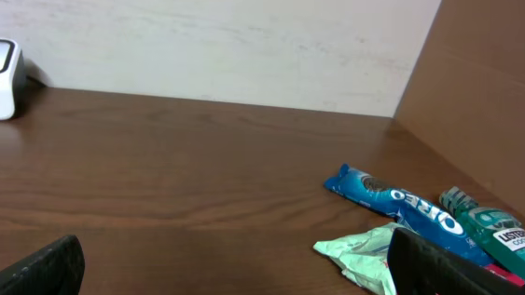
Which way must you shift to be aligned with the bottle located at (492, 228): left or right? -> right
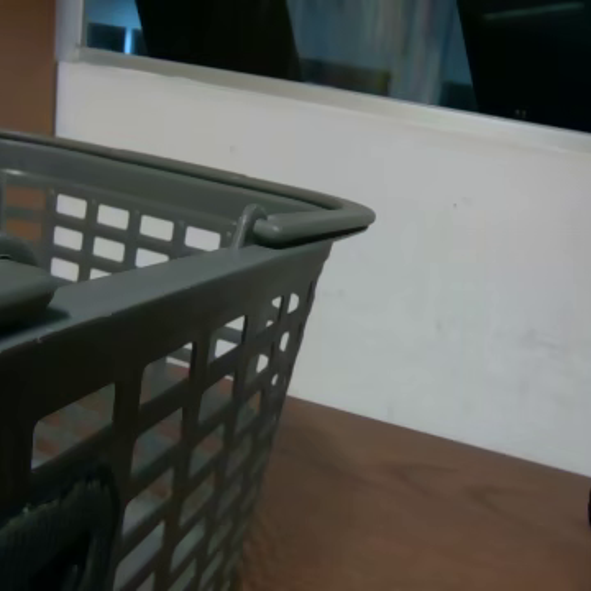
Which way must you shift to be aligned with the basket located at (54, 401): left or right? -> left
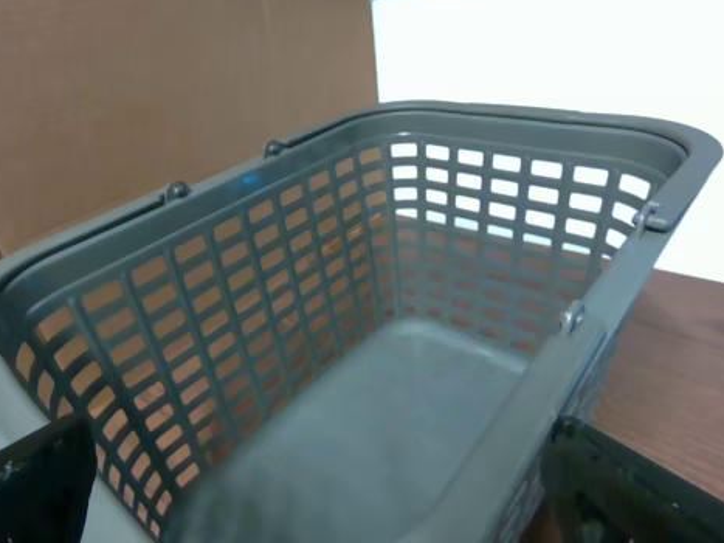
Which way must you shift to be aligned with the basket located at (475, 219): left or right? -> right
